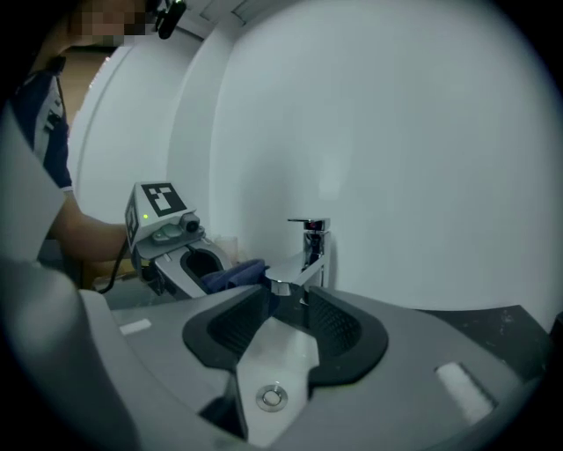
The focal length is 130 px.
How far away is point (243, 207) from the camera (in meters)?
0.45

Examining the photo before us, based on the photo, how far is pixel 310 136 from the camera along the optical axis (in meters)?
0.29

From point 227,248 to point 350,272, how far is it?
1.165 feet

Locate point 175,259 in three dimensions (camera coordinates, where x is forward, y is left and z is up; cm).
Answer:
(12.8, 12.5, -4.2)

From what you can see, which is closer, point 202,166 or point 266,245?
point 266,245

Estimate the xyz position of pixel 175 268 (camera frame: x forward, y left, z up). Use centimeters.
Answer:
(11.9, 11.9, -5.0)

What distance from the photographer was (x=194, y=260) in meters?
0.17

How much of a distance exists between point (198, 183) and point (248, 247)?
1.266 ft

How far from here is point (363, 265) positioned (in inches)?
9.66

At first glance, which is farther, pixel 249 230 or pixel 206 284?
pixel 249 230

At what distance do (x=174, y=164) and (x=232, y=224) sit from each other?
366 millimetres

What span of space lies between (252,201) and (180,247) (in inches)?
11.51

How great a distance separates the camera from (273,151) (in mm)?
358

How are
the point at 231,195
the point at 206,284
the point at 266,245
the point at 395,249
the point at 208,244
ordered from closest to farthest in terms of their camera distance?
the point at 206,284
the point at 208,244
the point at 395,249
the point at 266,245
the point at 231,195

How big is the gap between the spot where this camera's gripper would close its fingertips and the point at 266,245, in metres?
0.29

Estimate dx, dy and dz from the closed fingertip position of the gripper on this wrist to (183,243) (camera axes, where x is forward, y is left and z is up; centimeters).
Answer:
(4.6, 12.6, 2.6)

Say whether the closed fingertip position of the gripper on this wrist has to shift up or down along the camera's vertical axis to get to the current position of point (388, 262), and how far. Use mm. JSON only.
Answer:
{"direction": "down", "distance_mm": 23}

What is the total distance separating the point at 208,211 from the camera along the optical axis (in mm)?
581

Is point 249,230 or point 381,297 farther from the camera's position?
point 249,230

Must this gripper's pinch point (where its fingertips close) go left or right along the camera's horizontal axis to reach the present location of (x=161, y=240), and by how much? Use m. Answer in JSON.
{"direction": "left", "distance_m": 0.136}

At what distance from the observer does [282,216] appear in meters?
0.35

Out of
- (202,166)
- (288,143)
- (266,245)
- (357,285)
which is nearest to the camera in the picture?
(357,285)

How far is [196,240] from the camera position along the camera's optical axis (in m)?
0.17

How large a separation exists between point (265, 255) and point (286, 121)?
40.0 centimetres

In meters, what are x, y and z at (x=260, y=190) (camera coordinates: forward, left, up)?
(0.394, 0.067, 0.099)

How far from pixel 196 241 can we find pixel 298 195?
24.3 centimetres

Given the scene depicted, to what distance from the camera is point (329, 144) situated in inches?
10.61
